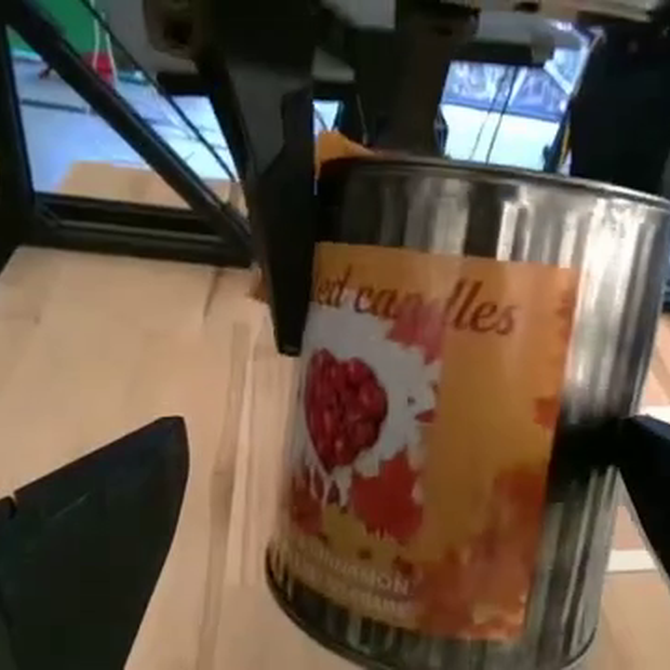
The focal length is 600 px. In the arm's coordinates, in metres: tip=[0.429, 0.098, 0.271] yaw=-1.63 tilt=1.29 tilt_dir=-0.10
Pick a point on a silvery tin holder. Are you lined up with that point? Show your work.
Silvery tin holder: pixel (460, 389)
Spot straight below the gripper: (418, 436)
Error right in the image: about 0.004 m
Error up in the image: about -0.002 m
Image right, in the arm's axes = (cos(yaw), sin(yaw)) = (cos(-1.63), sin(-1.63)) = (-0.059, -0.998)
Image up, in the arm's axes = (-sin(yaw), cos(yaw)) = (0.998, -0.059)
Move = error right * image right + error up * image up = 0.004 * (-0.059, -0.998) + (-0.002) * (0.998, -0.059) = (-0.002, -0.004) m
Goal = tip + move = (0.429, 0.098) + (-0.002, -0.004) = (0.427, 0.094) m
Distance to move = sqrt((-0.002)^2 + (-0.004)^2) = 0.004 m
Lined up (within 0.02 m)? 0.004 < 0.02, so yes
